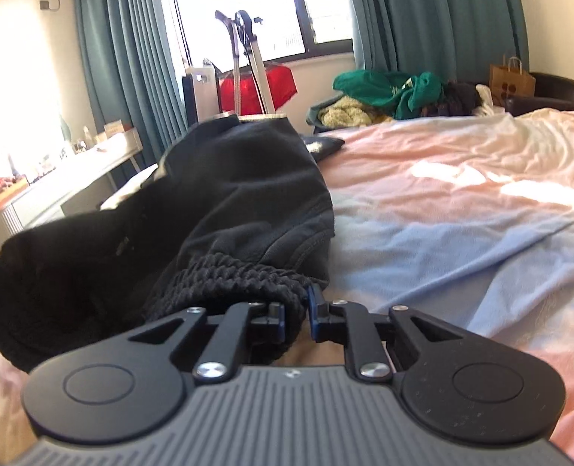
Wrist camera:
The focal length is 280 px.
### Which object, pixel (102, 107) or pixel (385, 76), has more distance to the camera?
pixel (102, 107)

### What distance separates pixel (311, 47) from the camera in metres? A rough figure will do.
1.5

### please estimate depth for pixel (511, 175)
(in metres) A rough figure will do.
0.3

### Measure how far pixel (89, 146) and pixel (98, 176) are from each other. (in metres) A rough figure will do.
0.4

### What's the distance from my viewpoint to pixel (89, 146) in metres? A rough figure will do.
1.4

